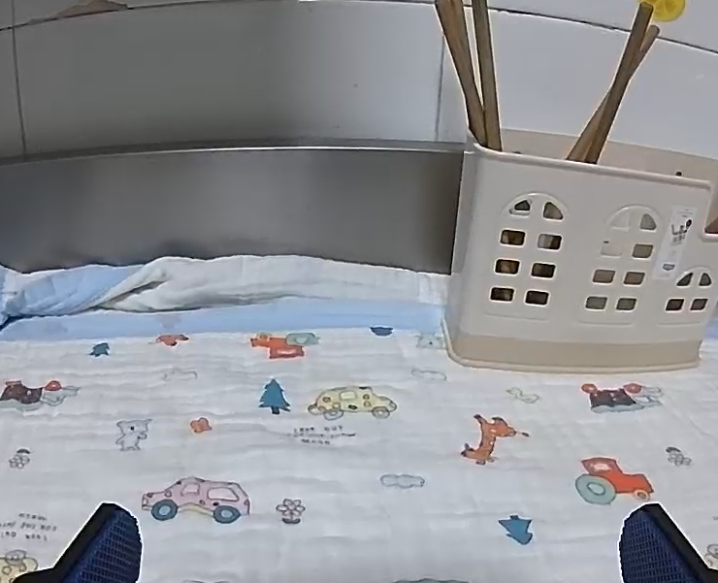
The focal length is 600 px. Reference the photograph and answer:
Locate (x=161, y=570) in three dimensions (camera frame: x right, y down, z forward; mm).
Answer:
(-88, 121, 232)

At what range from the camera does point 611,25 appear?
0.406 m

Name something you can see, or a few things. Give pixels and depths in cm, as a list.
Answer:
- cartoon-print cloth [277,489]: 28.1 cm
- cream plastic utensil holder [589,260]: 33.9 cm

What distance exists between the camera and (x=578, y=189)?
31.6 cm

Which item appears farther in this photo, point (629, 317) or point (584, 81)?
point (584, 81)

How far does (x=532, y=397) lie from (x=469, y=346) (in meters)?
0.053

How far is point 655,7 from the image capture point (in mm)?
398

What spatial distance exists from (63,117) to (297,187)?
0.644 ft

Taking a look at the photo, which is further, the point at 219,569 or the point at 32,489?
the point at 32,489

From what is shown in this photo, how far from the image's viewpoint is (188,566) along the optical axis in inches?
9.31

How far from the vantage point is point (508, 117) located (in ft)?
1.444

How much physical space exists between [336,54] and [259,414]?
0.844 ft

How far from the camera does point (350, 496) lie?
0.279 meters

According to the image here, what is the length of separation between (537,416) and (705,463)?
108 mm

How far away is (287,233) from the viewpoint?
44.0 cm

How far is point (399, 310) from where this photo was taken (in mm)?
430

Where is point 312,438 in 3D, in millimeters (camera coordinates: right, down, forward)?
(-25, 79, 313)

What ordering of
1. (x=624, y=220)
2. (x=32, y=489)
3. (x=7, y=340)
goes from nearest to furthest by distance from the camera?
(x=32, y=489) < (x=624, y=220) < (x=7, y=340)
